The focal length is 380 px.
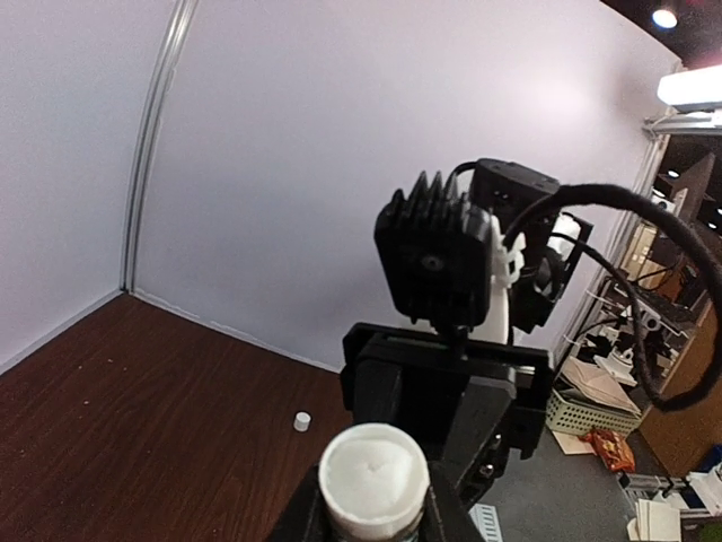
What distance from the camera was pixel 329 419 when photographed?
633 mm

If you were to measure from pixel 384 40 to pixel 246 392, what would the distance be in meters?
0.692

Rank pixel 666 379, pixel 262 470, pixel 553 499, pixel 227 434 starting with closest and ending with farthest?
1. pixel 262 470
2. pixel 227 434
3. pixel 553 499
4. pixel 666 379

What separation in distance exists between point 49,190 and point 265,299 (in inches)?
19.43

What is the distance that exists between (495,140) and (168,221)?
70.8 cm

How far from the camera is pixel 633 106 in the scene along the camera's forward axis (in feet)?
1.998

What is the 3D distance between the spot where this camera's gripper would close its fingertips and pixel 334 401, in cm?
61.8

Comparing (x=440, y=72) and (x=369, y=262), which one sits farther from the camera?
(x=369, y=262)

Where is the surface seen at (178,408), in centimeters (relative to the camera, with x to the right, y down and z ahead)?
(-30.1, 19.6, 52.4)

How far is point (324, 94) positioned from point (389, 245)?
25.59 inches

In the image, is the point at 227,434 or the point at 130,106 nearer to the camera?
the point at 227,434

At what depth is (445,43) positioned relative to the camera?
61.4cm

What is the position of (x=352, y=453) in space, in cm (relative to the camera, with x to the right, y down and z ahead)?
(-0.4, 3.4, 7.0)

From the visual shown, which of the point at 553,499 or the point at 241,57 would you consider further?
the point at 241,57

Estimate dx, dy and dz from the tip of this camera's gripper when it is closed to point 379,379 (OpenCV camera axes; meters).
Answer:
(0.003, -0.013, 0.061)

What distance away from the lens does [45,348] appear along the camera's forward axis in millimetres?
492

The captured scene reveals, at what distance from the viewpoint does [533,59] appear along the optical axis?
0.607 meters

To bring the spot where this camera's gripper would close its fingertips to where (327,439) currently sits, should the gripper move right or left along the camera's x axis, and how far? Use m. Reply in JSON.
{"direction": "left", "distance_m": 0.072}

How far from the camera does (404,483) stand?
66 mm

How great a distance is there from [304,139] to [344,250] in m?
0.233

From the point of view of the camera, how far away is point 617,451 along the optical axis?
706mm

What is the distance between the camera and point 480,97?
2.111ft

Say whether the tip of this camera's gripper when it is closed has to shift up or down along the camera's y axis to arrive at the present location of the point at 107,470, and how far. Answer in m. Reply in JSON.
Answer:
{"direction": "down", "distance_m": 0.189}

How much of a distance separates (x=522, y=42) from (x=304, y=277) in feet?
2.143

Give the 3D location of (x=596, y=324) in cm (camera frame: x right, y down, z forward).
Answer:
(50.5, 9.3, 74.8)

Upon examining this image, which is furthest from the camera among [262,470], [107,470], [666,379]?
[666,379]

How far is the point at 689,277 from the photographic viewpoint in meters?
2.591
